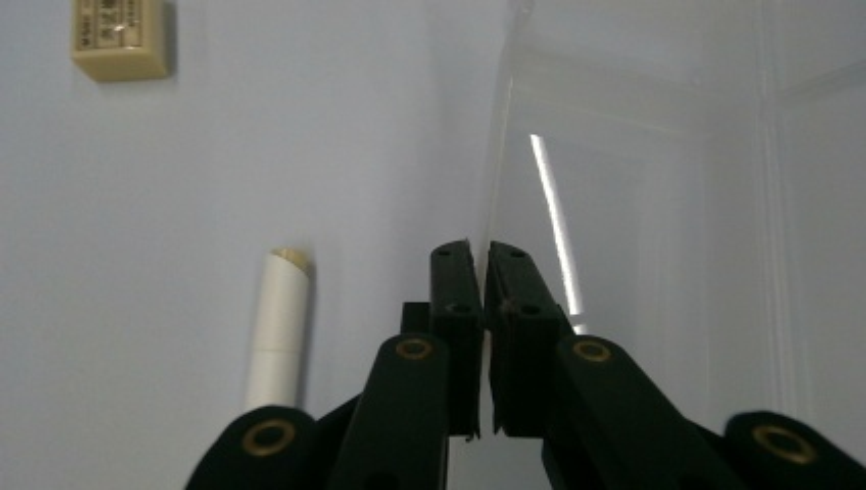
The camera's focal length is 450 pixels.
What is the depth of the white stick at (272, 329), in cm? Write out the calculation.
Physical size: about 1.3 cm
Endpoints: (256, 328), (302, 333)
Size in pixels = sqrt((302 - 256)^2 + (333 - 328)^2) = 46 px
Distance from the camera = focal length * physical size / size in pixels = 450 * 1.3 / 46 = 12.7 cm
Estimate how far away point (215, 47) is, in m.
0.153
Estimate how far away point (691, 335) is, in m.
0.125
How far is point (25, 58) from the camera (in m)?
0.144
